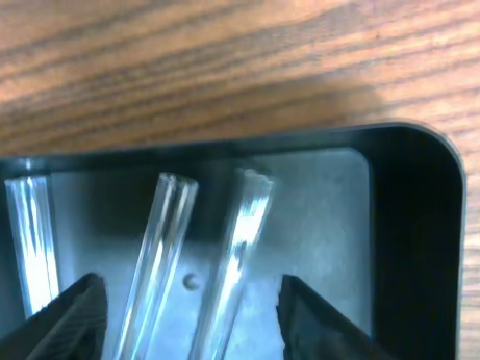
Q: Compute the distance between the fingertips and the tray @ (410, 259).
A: 0.088 m.
